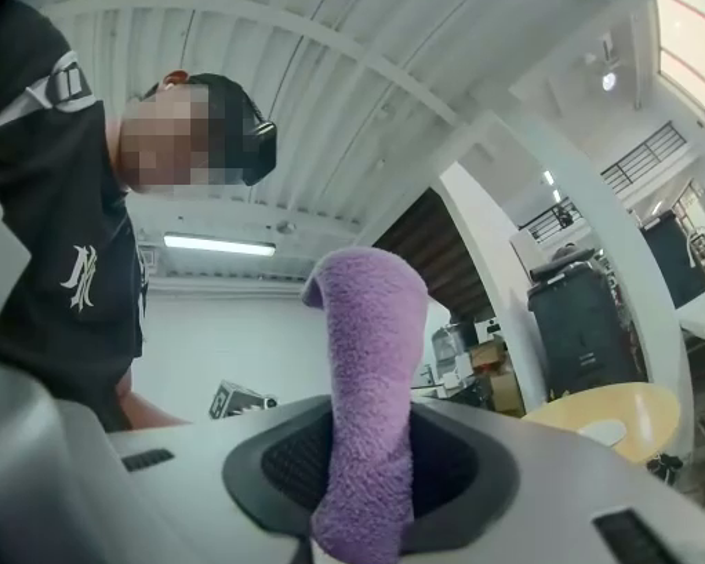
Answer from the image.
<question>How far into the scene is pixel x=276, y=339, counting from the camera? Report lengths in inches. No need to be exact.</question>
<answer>114 in or so.</answer>
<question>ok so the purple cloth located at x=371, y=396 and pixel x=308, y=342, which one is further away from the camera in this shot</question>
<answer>Farther: pixel x=308, y=342</answer>
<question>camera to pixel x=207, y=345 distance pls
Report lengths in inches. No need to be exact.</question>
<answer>Pixel x=207, y=345 sits about 102 in away.</answer>
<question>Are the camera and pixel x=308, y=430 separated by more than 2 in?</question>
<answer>Yes</answer>
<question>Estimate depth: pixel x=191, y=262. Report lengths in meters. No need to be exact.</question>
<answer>The camera is 2.42 m from pixel x=191, y=262.</answer>
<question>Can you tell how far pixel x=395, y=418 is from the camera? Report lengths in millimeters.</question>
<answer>It's 77 mm away.</answer>
